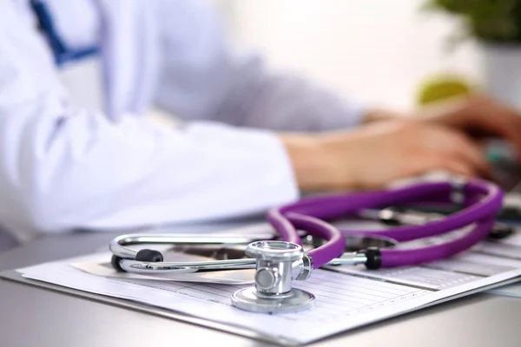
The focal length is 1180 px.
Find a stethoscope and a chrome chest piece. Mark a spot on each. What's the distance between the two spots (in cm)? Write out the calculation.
Stethoscope: pixel (332, 252), depth: about 68.0 cm
Chrome chest piece: pixel (274, 279), depth: about 63.3 cm
Gap across the image: about 3.6 cm
Depth gap = 68.0 - 63.3 = 4.7 cm
Total distance = sqrt(gap across the image^2 + depth gap^2) = sqrt(3.6^2 + 4.7^2) = 5.9 cm
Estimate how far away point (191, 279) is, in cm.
67.5
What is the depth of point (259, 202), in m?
0.928
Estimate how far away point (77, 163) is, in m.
0.872
